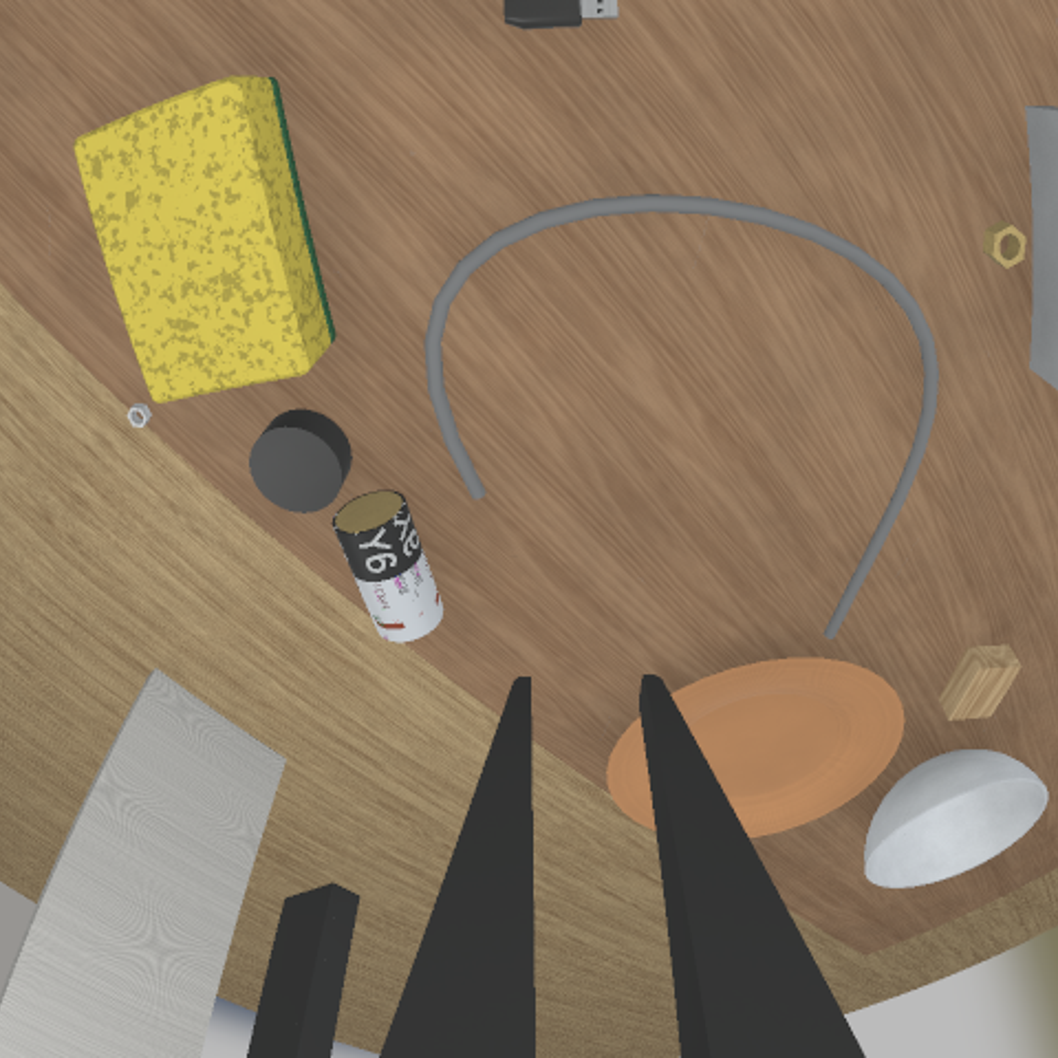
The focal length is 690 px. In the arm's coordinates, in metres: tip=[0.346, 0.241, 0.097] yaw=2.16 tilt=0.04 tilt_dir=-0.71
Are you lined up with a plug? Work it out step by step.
Plug: pixel (556, 12)
Going straight down, the gripper lands at: (572, 342)
Offset right in the picture ≈ -0.007 m
Offset up in the picture ≈ 0.123 m
Picture right, in the arm's axes = (cos(yaw), sin(yaw)) = (cos(2.16), sin(2.16)) = (-0.556, 0.831)
Picture up, in the arm's axes = (-sin(yaw), cos(yaw)) = (-0.831, -0.556)
Move = offset right * picture right + offset up * picture up = -0.007 * (-0.556, 0.831) + 0.123 * (-0.831, -0.556) = (-0.098, -0.074) m
Goal = tip + move = (0.346, 0.241) + (-0.098, -0.074) = (0.248, 0.167) m
Length of the move = sqrt((-0.098)^2 + (-0.074)^2) = 0.123 m
Lined up (within 0.02 m)? 0.123 >= 0.02, so no
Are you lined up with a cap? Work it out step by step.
Cap: pixel (300, 461)
Going straight down, the gripper lands at: (572, 342)
Offset right in the picture ≈ -0.109 m
Offset up in the picture ≈ -0.044 m
Picture right, in the arm's axes = (cos(yaw), sin(yaw)) = (cos(2.16), sin(2.16)) = (-0.556, 0.831)
Picture up, in the arm's axes = (-sin(yaw), cos(yaw)) = (-0.831, -0.556)
Move = offset right * picture right + offset up * picture up = -0.109 * (-0.556, 0.831) + (-0.044) * (-0.831, -0.556) = (0.097, -0.066) m
Goal = tip + move = (0.346, 0.241) + (0.097, -0.066) = (0.443, 0.175) m
Length of the move = sqrt(0.097^2 + (-0.066)^2) = 0.117 m
Lined up (within 0.02 m)? 0.117 >= 0.02, so no
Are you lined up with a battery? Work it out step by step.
Battery: pixel (389, 565)
Going straight down, the gripper lands at: (572, 342)
Offset right in the picture ≈ -0.072 m
Offset up in the picture ≈ -0.085 m
Picture right, in the arm's axes = (cos(yaw), sin(yaw)) = (cos(2.16), sin(2.16)) = (-0.556, 0.831)
Picture up, in the arm's axes = (-sin(yaw), cos(yaw)) = (-0.831, -0.556)
Move = offset right * picture right + offset up * picture up = -0.072 * (-0.556, 0.831) + (-0.085) * (-0.831, -0.556) = (0.111, -0.013) m
Goal = tip + move = (0.346, 0.241) + (0.111, -0.013) = (0.457, 0.228) m
Length of the move = sqrt(0.111^2 + (-0.013)^2) = 0.112 m
Lined up (within 0.02 m)? 0.112 >= 0.02, so no
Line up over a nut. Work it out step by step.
Nut: pixel (1012, 250)
Going straight down, the gripper lands at: (572, 342)
Offset right in the picture ≈ 0.179 m
Offset up in the picture ≈ 0.059 m
Picture right, in the arm's axes = (cos(yaw), sin(yaw)) = (cos(2.16), sin(2.16)) = (-0.556, 0.831)
Picture up, in the arm's axes = (-sin(yaw), cos(yaw)) = (-0.831, -0.556)
Move = offset right * picture right + offset up * picture up = 0.179 * (-0.556, 0.831) + 0.059 * (-0.831, -0.556) = (-0.149, 0.116) m
Goal = tip + move = (0.346, 0.241) + (-0.149, 0.116) = (0.197, 0.357) m
Length of the move = sqrt((-0.149)^2 + 0.116^2) = 0.189 m
Already lined up (within 0.02 m)? 0.189 >= 0.02, so no
